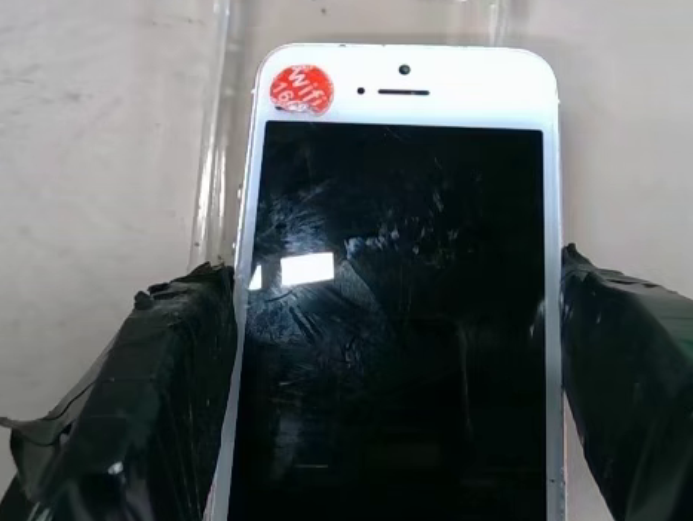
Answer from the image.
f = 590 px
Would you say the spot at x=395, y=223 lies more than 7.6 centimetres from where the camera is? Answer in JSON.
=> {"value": true}
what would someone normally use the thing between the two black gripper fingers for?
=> it's normally used for making calls, sending messages and running apps.
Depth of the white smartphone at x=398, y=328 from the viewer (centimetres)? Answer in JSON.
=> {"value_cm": 9.6}
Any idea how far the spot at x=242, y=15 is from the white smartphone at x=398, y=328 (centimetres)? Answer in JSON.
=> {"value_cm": 6.5}
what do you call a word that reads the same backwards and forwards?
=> a palindrome
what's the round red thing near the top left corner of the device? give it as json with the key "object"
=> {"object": "sticker"}
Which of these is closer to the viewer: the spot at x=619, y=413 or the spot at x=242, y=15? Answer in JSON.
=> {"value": "spot at x=619, y=413"}
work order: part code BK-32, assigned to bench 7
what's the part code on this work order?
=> the part code is BK-32.
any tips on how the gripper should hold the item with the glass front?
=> grip the sides gently, don't press the glass
